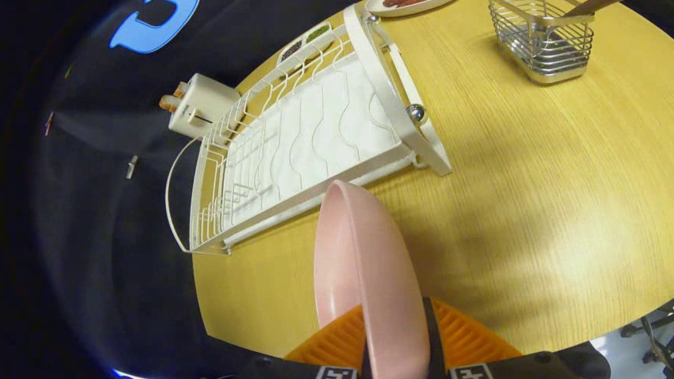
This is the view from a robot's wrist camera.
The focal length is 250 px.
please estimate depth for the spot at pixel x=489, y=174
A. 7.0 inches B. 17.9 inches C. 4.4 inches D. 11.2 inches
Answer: A.
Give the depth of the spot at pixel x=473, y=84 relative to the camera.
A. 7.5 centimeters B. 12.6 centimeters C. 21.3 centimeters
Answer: C.
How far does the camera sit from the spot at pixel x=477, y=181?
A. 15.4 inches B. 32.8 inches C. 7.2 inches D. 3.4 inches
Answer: C.
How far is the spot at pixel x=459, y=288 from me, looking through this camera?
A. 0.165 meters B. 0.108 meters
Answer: A.
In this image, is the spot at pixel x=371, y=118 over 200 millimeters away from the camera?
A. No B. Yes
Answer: B.
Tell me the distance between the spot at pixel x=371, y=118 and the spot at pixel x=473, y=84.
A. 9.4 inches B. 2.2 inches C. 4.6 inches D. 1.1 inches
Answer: C.
